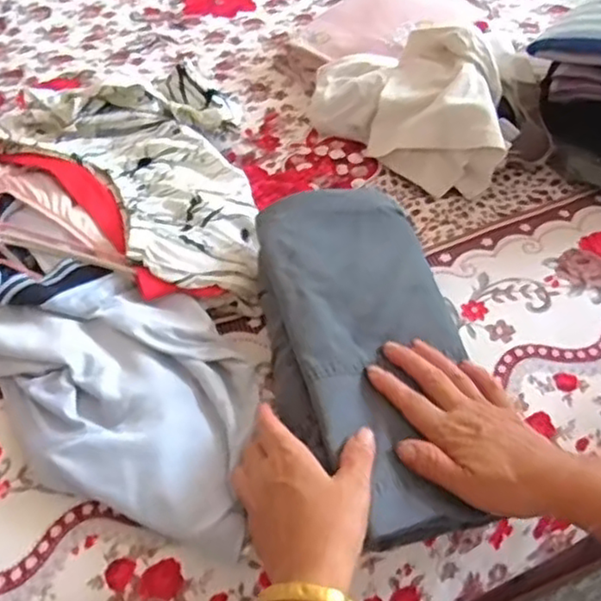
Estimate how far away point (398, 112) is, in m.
0.714
